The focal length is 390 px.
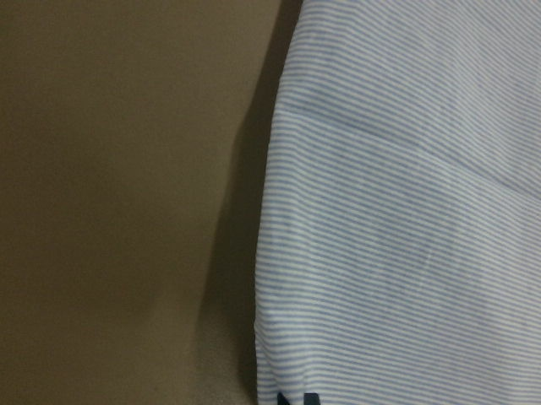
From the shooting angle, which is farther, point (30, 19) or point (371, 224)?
point (371, 224)

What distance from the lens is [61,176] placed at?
13.9 cm

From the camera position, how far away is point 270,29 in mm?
161

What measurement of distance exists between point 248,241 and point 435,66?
11.6 cm

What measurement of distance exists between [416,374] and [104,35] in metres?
0.190

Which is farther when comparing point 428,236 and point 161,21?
point 428,236

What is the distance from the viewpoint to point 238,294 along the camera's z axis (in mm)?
161

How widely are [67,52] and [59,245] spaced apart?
0.223 feet

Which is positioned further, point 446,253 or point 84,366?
point 446,253

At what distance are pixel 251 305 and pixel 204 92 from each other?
0.289 feet

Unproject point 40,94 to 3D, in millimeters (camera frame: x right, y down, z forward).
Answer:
(-80, -38, 136)

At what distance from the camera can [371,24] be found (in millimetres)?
164

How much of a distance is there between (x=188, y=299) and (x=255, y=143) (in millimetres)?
68

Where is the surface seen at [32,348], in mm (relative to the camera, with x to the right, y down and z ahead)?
(-84, 51, 138)

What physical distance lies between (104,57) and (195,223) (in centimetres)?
6.9

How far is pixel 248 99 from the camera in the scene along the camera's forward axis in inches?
6.27

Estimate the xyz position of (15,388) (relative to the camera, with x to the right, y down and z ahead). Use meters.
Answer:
(-0.089, 0.064, 0.137)

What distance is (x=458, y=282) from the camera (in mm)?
181

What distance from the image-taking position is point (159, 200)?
15.0cm

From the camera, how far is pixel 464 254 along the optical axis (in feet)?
0.593

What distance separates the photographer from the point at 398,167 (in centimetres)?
16.8
